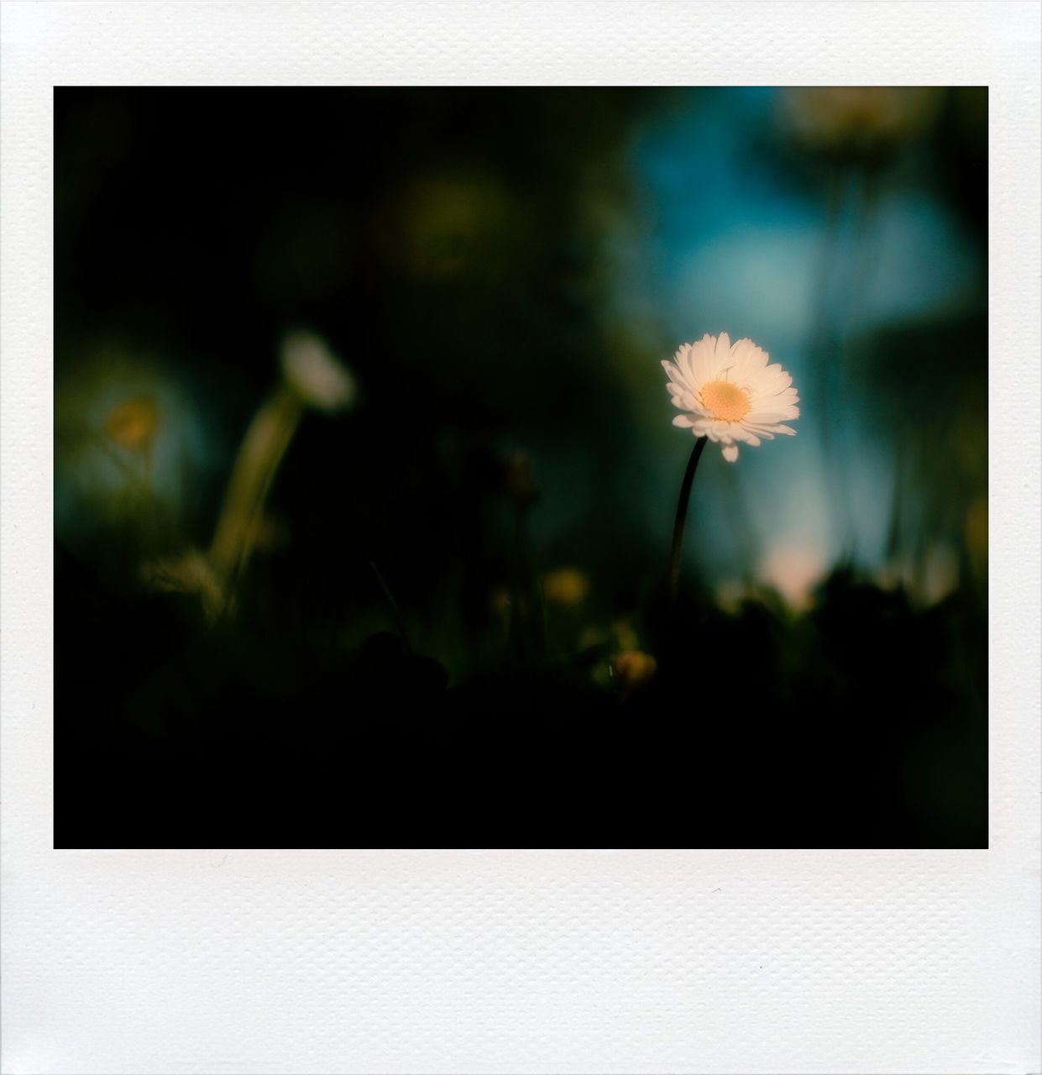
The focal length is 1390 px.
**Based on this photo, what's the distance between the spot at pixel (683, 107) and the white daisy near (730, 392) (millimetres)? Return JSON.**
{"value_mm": 49}

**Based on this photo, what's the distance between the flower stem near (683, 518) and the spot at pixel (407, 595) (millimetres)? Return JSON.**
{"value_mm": 48}

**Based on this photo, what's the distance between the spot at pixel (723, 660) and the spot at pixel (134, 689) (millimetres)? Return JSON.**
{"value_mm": 100}

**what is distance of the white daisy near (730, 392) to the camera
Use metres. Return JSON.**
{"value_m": 0.234}

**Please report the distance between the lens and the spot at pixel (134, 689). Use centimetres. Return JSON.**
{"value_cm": 23.5}

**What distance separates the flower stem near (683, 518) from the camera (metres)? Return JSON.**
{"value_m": 0.235}

